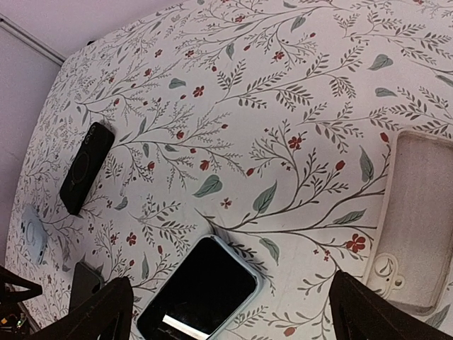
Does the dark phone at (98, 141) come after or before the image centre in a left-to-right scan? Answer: Before.
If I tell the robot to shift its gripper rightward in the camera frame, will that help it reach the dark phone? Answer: No.
